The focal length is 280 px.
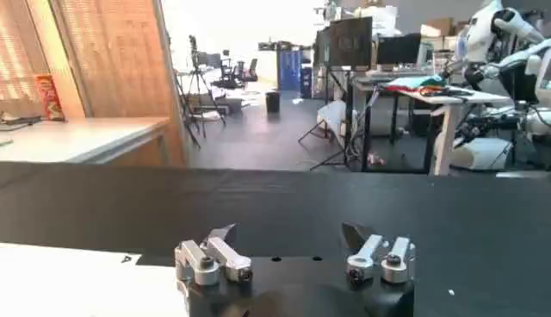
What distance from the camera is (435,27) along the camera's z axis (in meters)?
6.902

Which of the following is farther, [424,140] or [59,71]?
[424,140]

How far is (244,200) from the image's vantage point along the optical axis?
511 mm

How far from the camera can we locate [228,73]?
6.146 meters

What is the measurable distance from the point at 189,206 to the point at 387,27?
7.626m

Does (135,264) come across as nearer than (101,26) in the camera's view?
Yes

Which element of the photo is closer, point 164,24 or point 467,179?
point 467,179

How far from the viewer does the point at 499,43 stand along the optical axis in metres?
2.409

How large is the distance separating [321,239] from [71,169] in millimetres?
673

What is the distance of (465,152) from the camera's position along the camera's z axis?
8.422ft

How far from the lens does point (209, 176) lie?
62.2 cm

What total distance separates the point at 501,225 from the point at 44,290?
1.999 ft

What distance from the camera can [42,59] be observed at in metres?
1.535

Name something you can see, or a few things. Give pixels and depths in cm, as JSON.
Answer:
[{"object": "dark monitor", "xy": [349, 41], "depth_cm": 209.7}]

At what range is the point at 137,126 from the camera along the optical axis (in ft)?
3.749

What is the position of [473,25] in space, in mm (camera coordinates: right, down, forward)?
(1725, -1208, 2447)

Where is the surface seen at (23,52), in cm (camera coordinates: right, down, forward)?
(-142.4, -61.6, 155.4)

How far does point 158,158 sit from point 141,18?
692mm
